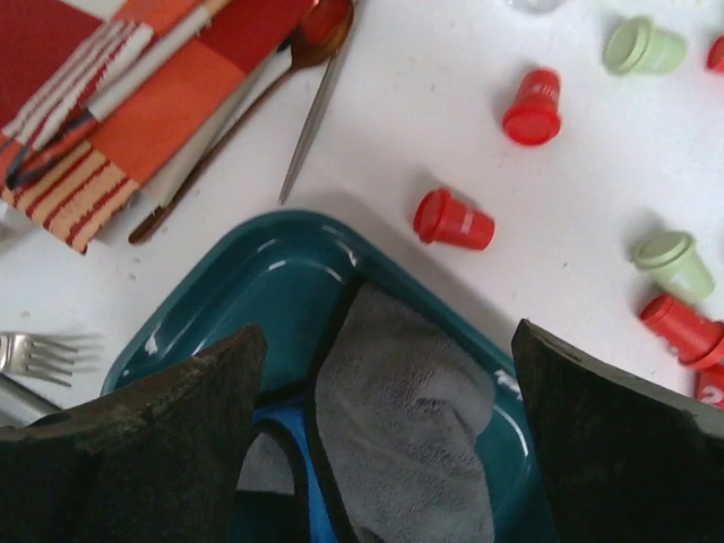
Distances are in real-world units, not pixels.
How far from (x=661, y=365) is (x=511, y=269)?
0.397 ft

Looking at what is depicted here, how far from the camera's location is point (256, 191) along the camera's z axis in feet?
0.948

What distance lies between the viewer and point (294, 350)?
0.907 ft

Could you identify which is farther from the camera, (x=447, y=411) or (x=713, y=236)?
(x=713, y=236)

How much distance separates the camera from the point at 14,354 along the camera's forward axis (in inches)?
10.28

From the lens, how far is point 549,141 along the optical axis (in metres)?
0.306

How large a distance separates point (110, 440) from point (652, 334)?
1.084ft

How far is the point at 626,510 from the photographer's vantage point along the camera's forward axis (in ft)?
0.272

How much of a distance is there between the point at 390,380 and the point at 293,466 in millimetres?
74

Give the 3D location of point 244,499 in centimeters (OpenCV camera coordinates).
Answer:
(-6.7, 12.8, 25.0)

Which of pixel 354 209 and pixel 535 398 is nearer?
pixel 535 398

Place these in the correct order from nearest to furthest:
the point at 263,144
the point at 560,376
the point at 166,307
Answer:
the point at 560,376 → the point at 166,307 → the point at 263,144

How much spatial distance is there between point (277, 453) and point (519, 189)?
22.7 cm

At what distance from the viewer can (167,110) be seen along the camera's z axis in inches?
10.38

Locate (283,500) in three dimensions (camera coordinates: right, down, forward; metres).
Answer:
(-0.046, 0.132, 0.256)

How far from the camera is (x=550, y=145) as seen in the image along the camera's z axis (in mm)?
306

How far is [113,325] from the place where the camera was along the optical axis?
0.275 metres

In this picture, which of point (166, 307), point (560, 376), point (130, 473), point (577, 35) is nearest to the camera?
point (130, 473)

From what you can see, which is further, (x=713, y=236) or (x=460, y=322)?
(x=713, y=236)

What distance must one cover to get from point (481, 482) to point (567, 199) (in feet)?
0.632

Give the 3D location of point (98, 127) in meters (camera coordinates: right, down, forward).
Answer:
(-0.157, -0.087, 0.262)

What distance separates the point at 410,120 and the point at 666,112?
187 millimetres

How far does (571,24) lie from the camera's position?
316 millimetres
